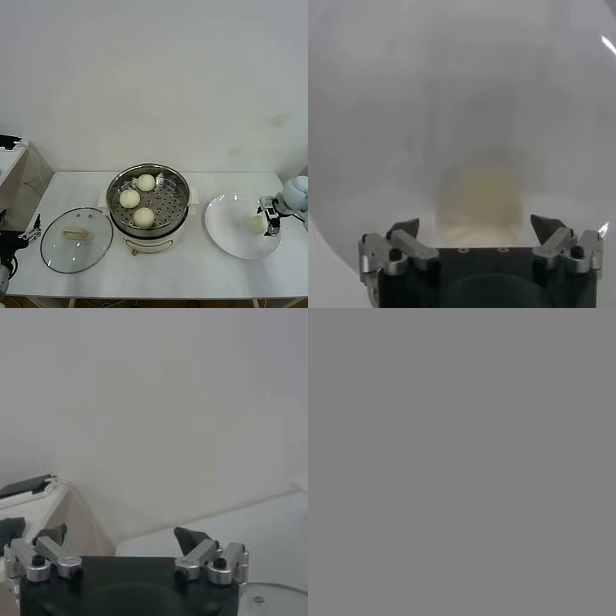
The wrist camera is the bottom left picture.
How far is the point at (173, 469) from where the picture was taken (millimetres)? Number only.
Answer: 679
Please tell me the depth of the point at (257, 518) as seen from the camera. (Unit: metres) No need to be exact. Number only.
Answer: 0.64
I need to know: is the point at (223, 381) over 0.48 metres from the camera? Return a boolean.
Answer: true
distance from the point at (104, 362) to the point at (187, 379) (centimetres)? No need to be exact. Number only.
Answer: 19
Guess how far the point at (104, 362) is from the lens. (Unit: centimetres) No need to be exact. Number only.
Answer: 61
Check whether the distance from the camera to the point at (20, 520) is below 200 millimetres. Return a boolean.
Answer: false
